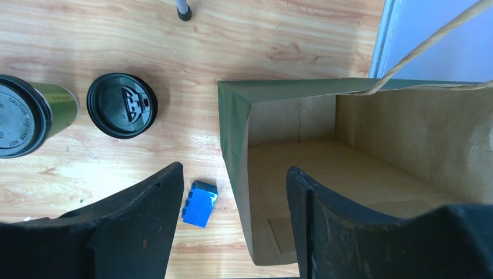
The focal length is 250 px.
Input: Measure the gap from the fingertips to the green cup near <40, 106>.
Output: around 0.243 metres
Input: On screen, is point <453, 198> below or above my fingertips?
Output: below
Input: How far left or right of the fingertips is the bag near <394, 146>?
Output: 0.192 metres right
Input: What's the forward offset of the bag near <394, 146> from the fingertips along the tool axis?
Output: around 0.107 metres
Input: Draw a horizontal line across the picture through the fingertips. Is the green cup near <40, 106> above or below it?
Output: above
